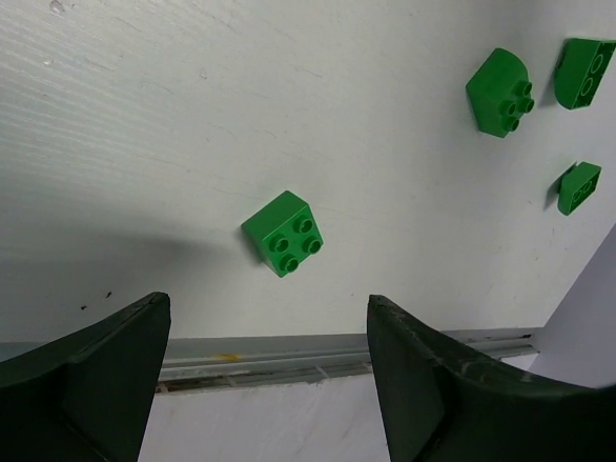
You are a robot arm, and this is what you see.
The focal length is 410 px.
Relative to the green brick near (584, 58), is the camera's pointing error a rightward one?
no
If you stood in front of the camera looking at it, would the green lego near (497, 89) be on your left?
yes
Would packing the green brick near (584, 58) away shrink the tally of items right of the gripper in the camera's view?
yes
